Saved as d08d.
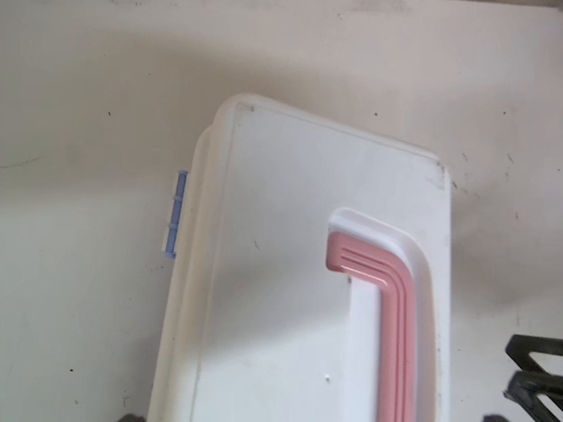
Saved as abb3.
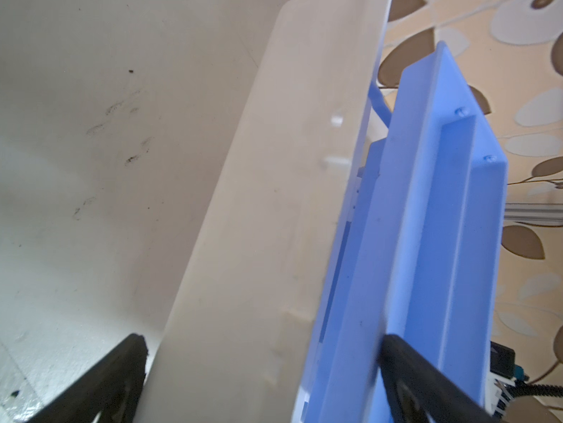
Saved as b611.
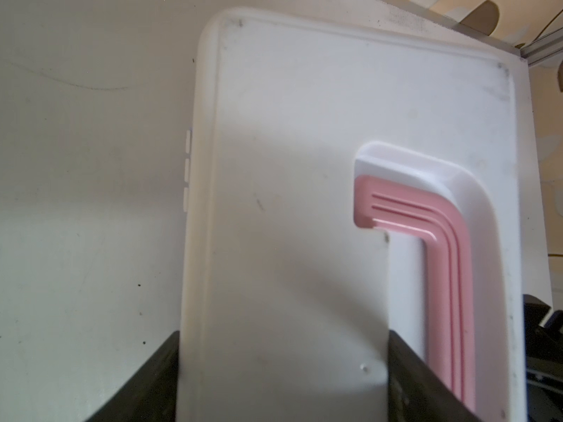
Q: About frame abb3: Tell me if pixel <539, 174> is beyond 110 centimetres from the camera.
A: no
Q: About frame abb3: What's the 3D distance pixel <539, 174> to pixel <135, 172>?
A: approximately 75.3 centimetres
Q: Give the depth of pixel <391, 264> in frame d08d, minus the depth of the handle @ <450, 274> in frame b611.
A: 7.2 centimetres
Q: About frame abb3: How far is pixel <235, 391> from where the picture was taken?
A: approximately 7.6 centimetres
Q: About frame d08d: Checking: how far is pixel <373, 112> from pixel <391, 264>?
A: approximately 21.7 centimetres
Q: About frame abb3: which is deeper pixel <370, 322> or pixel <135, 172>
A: pixel <135, 172>
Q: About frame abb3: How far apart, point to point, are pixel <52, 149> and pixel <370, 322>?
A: approximately 18.3 centimetres
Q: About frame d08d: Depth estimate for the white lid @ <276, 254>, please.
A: approximately 15.4 centimetres
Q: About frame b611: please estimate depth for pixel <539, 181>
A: approximately 46.3 centimetres
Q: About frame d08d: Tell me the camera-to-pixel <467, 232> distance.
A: approximately 34.7 centimetres
